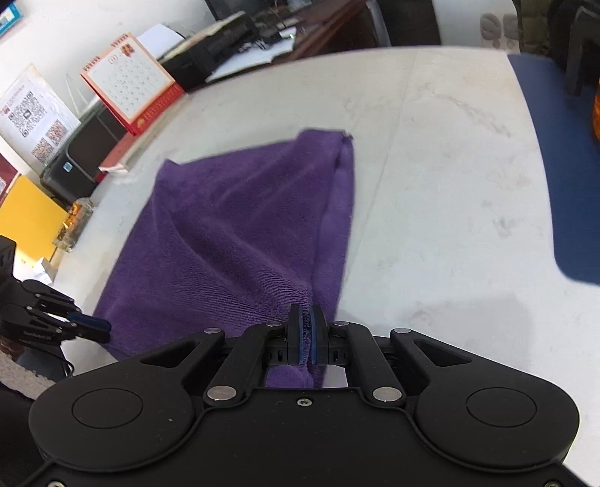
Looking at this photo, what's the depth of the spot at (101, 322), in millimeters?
270 millimeters
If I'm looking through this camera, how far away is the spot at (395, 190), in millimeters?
235 millimeters
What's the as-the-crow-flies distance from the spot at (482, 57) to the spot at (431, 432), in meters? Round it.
0.49 meters
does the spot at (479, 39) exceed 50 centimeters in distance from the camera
yes
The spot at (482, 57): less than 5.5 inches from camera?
no
